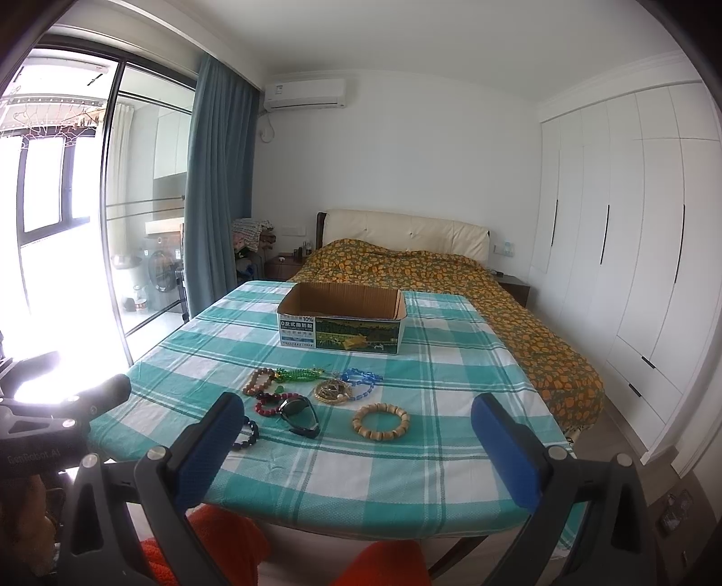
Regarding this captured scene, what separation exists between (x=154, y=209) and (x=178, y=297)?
121.7 cm

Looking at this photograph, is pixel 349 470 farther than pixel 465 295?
No

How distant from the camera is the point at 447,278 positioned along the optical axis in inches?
90.78

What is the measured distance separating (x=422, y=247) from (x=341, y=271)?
84.6cm

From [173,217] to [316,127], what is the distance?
172.2 centimetres

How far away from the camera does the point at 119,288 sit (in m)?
2.240

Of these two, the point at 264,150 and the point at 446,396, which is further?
the point at 264,150

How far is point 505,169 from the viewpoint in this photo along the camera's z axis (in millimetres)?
2364

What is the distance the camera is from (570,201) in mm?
1866

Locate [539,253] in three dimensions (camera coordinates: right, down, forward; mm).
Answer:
(2013, -645, 2519)

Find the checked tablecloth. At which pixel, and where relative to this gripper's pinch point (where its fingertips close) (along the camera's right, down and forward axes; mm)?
(406, 464), offset (68, 175, 208)

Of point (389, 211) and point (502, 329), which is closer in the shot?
point (502, 329)

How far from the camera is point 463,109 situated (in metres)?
2.174

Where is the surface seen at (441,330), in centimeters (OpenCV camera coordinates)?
(23.5, 5.1, 74.0)

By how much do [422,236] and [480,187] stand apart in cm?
88.0

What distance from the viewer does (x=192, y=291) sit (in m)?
1.881

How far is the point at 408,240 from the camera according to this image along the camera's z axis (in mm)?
2563

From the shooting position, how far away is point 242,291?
96.2 centimetres
